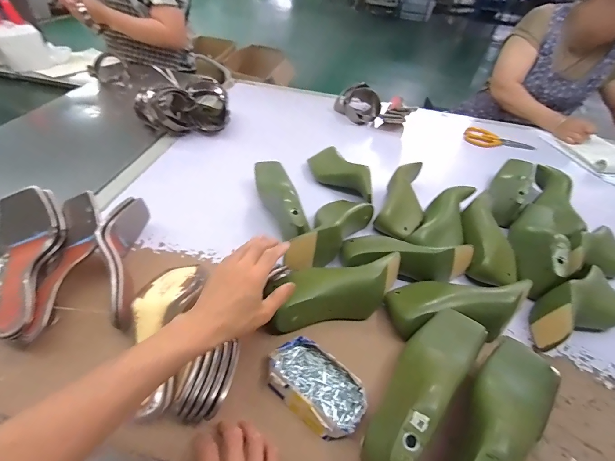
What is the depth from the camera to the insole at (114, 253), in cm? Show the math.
Edges: (140, 197), (117, 329)
Actual size across the line of sight ≈ 21.4 cm
Size in the image = √((140 - 117)² + (329 - 197)²) = 134 px
Focal length ≈ 320 px
Depth = focal length · actual size / size in the image = 320 · 21.4 / 134 = 51.1 cm
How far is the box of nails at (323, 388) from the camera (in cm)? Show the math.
Edges: (270, 353), (354, 432)
Actual size across the line of sight ≈ 15.0 cm
Size in the image = √((354 - 270)² + (432 - 353)²) = 115 px
Depth = focal length · actual size / size in the image = 320 · 15.0 / 115 = 41.7 cm
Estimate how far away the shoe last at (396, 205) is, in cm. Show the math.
Edges: (421, 162), (392, 237)
Actual size across the line of sight ≈ 17.2 cm
Size in the image = √((421 - 392)² + (237 - 162)²) = 80 px
Depth = focal length · actual size / size in the image = 320 · 17.2 / 80 = 68.8 cm
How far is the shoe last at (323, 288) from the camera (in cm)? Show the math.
Edges: (264, 293), (398, 269)
Actual size across the line of sight ≈ 21.3 cm
Size in the image = √((398 - 264)² + (293 - 269)²) = 136 px
Depth = focal length · actual size / size in the image = 320 · 21.3 / 136 = 50.1 cm
